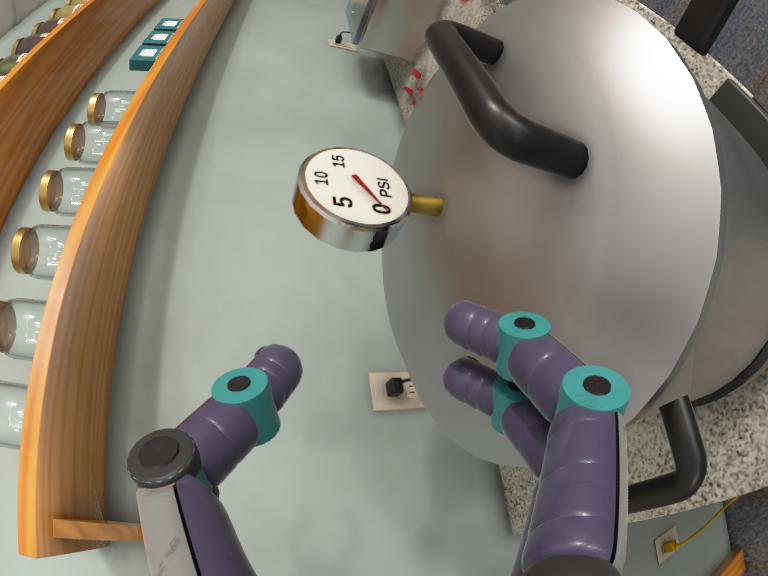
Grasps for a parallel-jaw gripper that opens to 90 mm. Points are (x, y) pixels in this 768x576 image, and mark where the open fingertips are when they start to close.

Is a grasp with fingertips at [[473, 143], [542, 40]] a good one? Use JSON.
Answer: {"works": true}

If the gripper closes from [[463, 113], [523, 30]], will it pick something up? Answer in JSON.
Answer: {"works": true}

